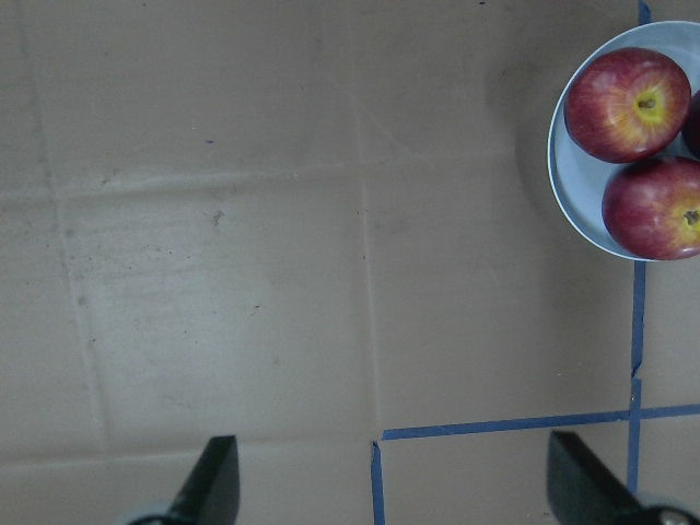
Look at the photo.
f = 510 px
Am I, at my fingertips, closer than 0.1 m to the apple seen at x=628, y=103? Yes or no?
No.
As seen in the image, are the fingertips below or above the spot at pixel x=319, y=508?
Above.
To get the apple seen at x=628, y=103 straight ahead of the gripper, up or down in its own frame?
Up.
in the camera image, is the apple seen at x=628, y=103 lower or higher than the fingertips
Higher.
